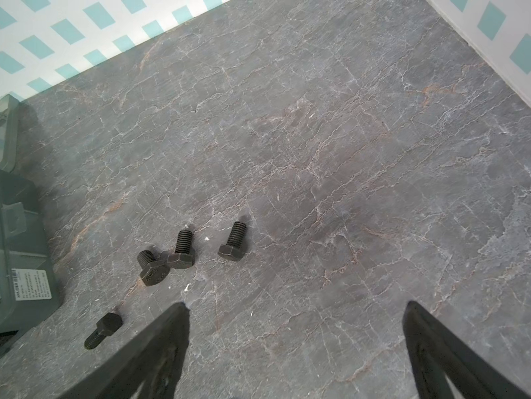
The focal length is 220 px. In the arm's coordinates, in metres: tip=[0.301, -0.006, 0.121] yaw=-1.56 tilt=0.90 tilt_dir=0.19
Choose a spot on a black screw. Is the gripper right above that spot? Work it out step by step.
Black screw: pixel (154, 272)
Going straight down, the gripper lands at: (320, 306)
Offset right in the picture ≈ -0.159 m
Offset up in the picture ≈ 0.028 m
Picture right, in the arm's axes = (cos(yaw), sin(yaw)) = (cos(-1.56), sin(-1.56)) = (0.011, -1.000)
Picture up, in the arm's axes = (-sin(yaw), cos(yaw)) = (1.000, 0.011)
Move = offset right × picture right + offset up × picture up = -0.159 × (0.011, -1.000) + 0.028 × (1.000, 0.011) = (0.026, 0.159) m
New position = tip + move = (0.301, -0.006) + (0.026, 0.159) = (0.327, 0.153) m
Distance to move = √(0.026² + 0.159²) = 0.161 m
Lined up (within 0.02 m)? 0.161 ≥ 0.02, so no
